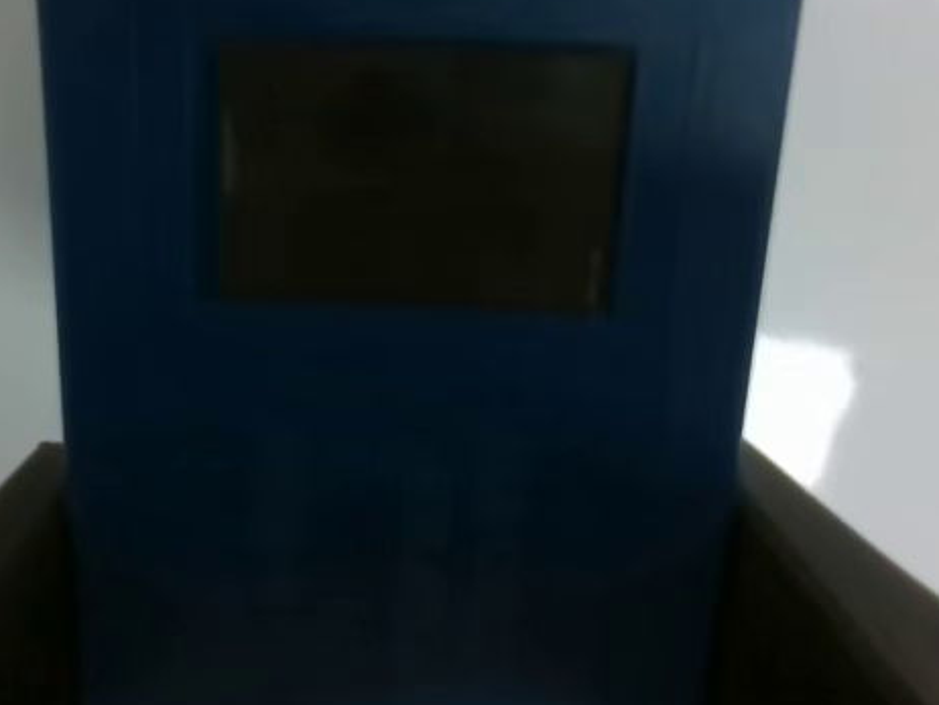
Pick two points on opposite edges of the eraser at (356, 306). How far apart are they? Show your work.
Actual size: about 5.2 cm
Endpoints: (57, 306), (757, 306)
Size in the image = 757 - 57 = 700 px
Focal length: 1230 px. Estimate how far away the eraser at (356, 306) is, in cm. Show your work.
Distance = focal length * actual size / size in the image = 1230 * 5.2 / 700 = 9.1 cm
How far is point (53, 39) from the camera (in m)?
0.09
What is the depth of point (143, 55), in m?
0.09
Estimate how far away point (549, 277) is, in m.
0.09
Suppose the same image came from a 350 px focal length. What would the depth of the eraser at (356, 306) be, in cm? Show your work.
Distance = focal length * actual size / size in the image = 350 * 5.2 / 700 = 2.6 cm
